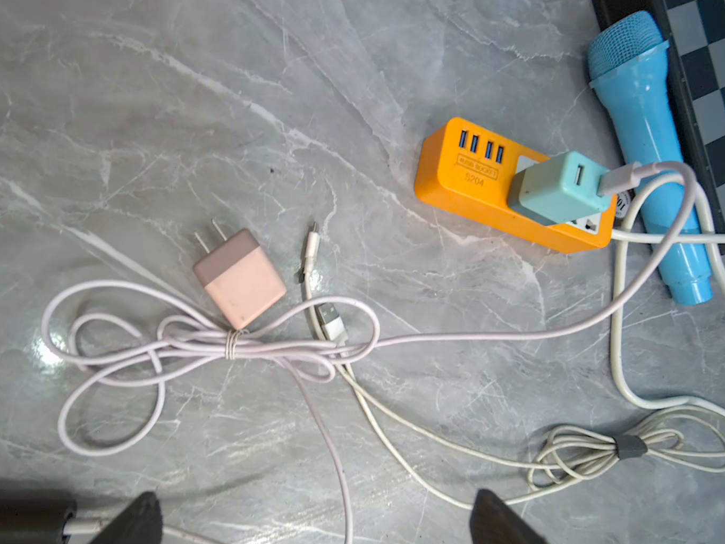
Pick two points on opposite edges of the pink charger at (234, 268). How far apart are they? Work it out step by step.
Physical size ≈ 4.0 cm
Edge pixels: (206, 290), (261, 249)
Apparent size = √((261 - 206)² + (290 - 249)²) = 69 px
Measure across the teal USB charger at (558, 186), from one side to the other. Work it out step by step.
Physical size ≈ 4.5 cm
Edge pixels: (555, 156), (562, 223)
Apparent size = √((562 - 555)² + (223 - 156)²) = 67 px
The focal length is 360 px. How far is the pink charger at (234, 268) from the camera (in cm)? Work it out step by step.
Distance = focal length × physical size / apparent size = 360 × 4.0 / 69 = 20.9 cm
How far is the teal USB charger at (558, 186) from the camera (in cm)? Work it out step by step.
Distance = focal length × physical size / apparent size = 360 × 4.5 / 67 = 24.2 cm
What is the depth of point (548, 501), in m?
0.306
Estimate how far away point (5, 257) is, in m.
0.207
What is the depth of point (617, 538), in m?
0.324
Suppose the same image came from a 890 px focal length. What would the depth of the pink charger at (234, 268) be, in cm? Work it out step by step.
Distance = focal length × physical size / apparent size = 890 × 4.0 / 69 = 51.6 cm
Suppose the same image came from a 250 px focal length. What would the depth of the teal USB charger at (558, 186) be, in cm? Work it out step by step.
Distance = focal length × physical size / apparent size = 250 × 4.5 / 67 = 16.8 cm
